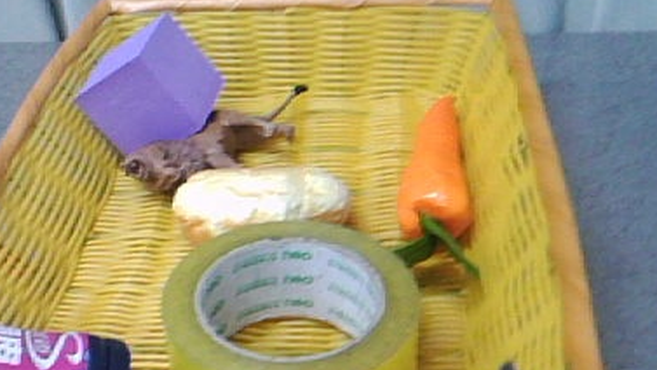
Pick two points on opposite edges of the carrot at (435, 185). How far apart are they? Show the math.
Physical size ≈ 3.5 cm
Opposite edges: (399, 188), (467, 184)
Size in pixels = sqrt((467 - 399)^2 + (188 - 184)^2) = 68 px
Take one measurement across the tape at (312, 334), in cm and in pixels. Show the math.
Physical size ≈ 10.5 cm
Opposite edges: (164, 326), (417, 340)
Size in pixels = sqrt((417 - 164)^2 + (340 - 326)^2) = 253 px
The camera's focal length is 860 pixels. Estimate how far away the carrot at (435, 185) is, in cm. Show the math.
Depth = focal length * physical size / size in pixels = 860 * 3.5 / 68 = 44.3 cm
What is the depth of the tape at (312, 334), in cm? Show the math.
Depth = focal length * physical size / size in pixels = 860 * 10.5 / 253 = 35.7 cm
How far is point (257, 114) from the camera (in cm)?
58.6
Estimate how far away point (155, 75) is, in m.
0.50
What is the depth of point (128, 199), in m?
0.53
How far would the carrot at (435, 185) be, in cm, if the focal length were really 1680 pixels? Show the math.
Depth = focal length * physical size / size in pixels = 1680 * 3.5 / 68 = 86.5 cm
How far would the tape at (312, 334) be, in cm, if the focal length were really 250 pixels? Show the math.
Depth = focal length * physical size / size in pixels = 250 * 10.5 / 253 = 10.4 cm
